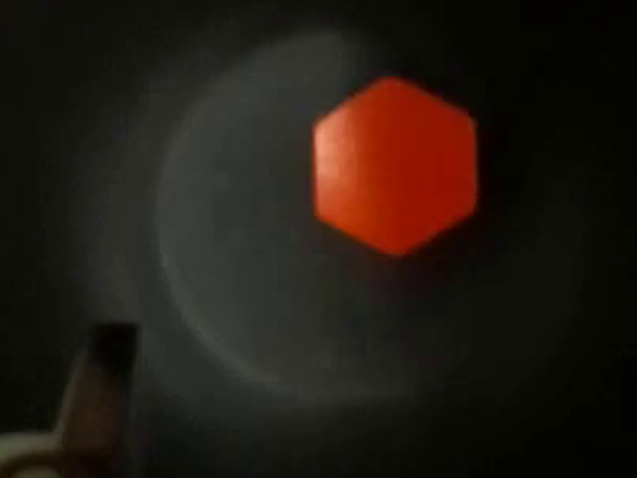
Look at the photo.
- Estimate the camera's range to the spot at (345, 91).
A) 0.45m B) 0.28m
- B
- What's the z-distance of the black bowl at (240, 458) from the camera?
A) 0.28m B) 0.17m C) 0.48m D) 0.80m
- A
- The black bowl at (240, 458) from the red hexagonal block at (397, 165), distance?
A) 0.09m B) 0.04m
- A
